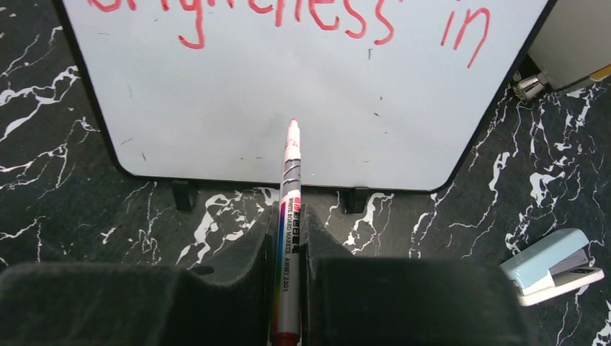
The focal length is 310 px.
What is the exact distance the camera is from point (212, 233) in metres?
0.290

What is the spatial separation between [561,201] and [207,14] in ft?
1.349

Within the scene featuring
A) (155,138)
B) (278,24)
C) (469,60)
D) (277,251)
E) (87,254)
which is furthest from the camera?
(87,254)

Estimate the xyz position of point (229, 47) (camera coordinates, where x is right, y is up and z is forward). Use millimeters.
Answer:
(-49, 83, 200)

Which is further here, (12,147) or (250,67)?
(12,147)

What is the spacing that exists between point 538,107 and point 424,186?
0.212 metres

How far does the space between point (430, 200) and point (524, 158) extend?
0.132 m

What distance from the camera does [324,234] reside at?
10.6cm

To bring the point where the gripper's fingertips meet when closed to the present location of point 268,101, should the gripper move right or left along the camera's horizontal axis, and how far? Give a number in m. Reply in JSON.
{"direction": "left", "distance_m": 0.020}

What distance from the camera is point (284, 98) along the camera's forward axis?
22.5 cm

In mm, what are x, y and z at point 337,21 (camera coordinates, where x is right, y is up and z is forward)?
(19, 96, 192)

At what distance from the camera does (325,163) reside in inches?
10.54

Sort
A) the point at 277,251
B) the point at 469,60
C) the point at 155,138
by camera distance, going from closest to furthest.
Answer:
the point at 277,251
the point at 469,60
the point at 155,138

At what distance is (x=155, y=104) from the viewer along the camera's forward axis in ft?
0.735

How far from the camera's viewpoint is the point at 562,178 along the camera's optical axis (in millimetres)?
362

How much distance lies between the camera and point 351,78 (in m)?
0.218

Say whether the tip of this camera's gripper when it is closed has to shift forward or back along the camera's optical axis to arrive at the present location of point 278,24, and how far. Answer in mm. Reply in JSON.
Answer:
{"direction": "forward", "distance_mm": 43}

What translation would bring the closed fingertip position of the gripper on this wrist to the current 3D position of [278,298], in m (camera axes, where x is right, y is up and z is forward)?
(-0.002, -0.025, -0.040)

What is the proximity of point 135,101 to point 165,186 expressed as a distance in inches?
3.74

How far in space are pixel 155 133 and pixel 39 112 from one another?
141 millimetres

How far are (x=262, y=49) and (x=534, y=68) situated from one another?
35.8 centimetres

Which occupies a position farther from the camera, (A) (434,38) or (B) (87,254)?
(B) (87,254)

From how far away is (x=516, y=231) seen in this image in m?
0.339

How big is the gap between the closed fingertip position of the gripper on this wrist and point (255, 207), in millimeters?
158

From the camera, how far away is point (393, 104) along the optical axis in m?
0.232

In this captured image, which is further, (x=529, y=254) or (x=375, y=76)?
(x=529, y=254)

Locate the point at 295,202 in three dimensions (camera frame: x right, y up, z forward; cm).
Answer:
(-0.5, -1.2, 14.2)
